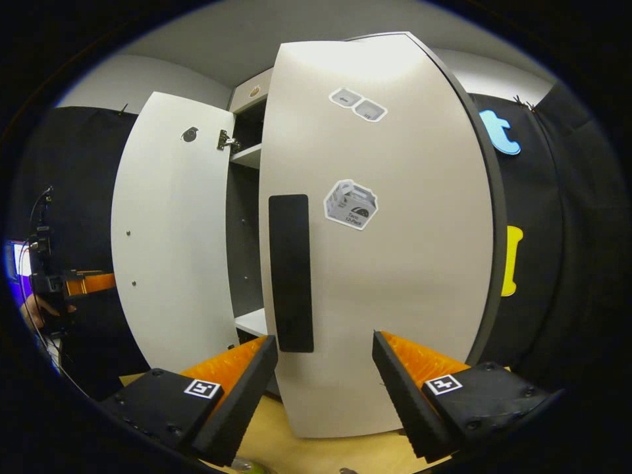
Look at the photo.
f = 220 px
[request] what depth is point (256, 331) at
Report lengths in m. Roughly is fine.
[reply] around 0.38 metres
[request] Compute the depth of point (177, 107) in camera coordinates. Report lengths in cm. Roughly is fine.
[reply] around 29 centimetres
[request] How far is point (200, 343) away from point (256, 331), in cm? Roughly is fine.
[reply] around 13 centimetres
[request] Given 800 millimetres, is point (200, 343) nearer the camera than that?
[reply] yep
